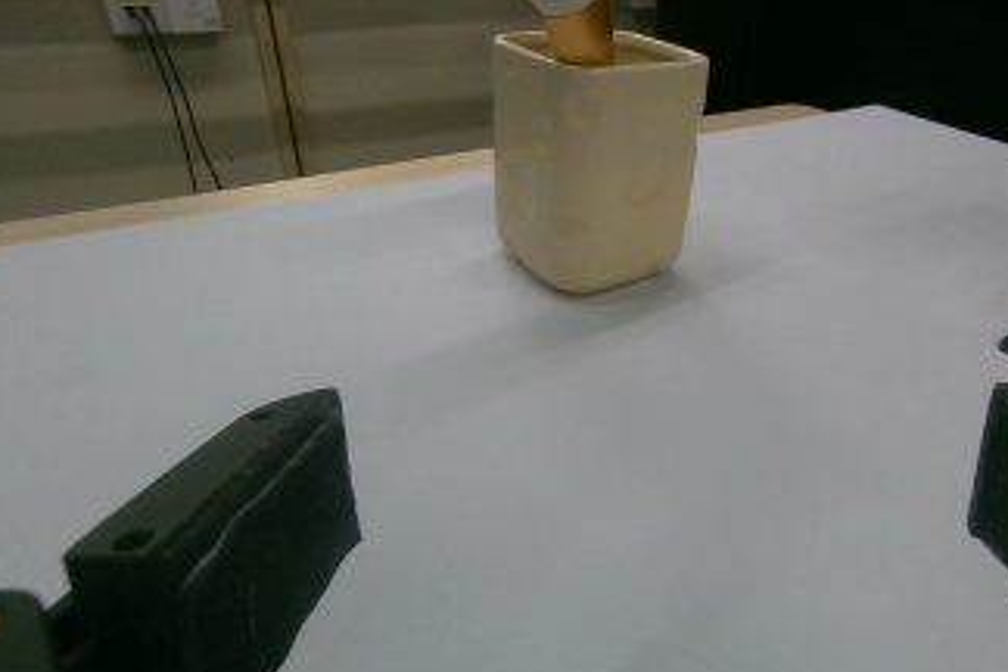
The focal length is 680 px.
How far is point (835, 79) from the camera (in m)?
1.298
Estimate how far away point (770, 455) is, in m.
0.251
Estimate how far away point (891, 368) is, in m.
0.304
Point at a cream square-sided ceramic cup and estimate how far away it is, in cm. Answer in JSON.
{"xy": [595, 126], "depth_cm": 28.4}
